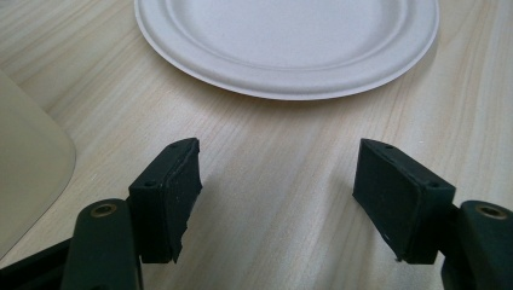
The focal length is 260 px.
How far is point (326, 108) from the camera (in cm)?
13.0
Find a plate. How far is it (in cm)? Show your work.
Location: (282, 50)
Endpoints: (155, 50), (426, 50)
Size in pixels = 426 - 155 = 271 px
Actual size ~ 14.2 cm
Depth = focal length * actual size / size in pixels = 260 * 14.2 / 271 = 13.6 cm
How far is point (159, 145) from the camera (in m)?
0.120
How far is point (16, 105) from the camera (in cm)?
8.9
